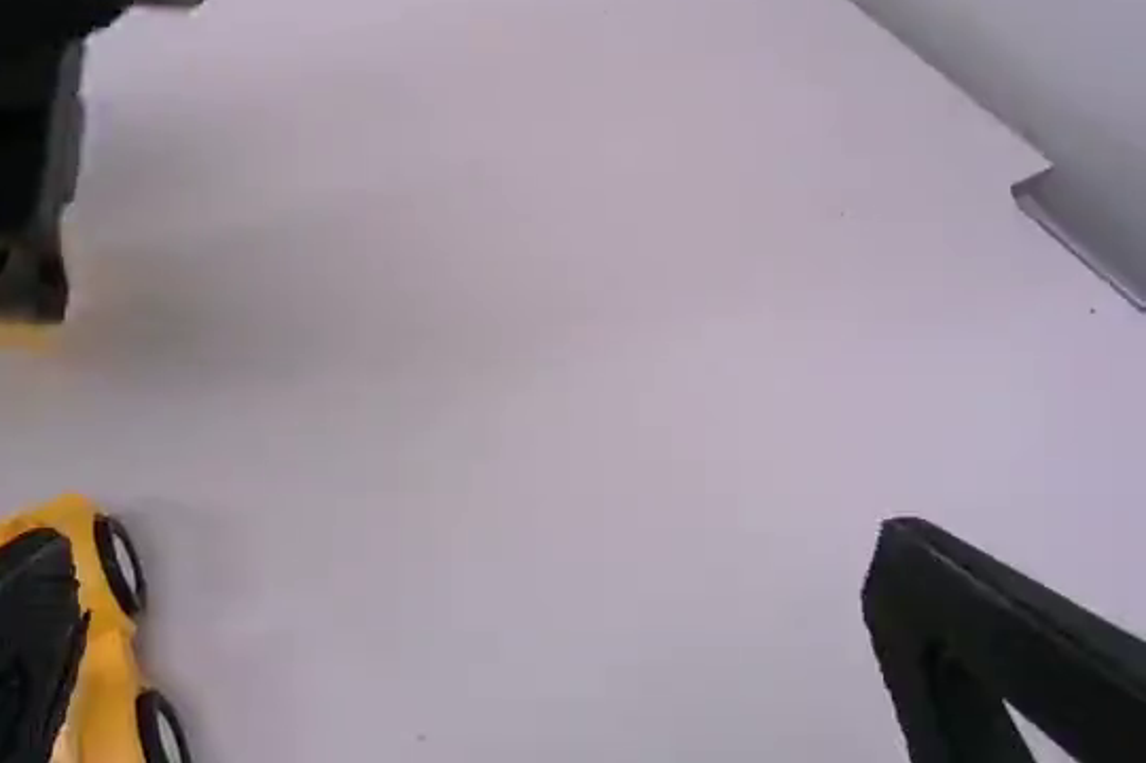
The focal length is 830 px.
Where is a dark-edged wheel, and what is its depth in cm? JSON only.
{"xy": [121, 564], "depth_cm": 21.7}
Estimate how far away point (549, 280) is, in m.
0.295
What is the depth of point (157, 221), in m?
0.312
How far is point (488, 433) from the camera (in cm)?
26.0
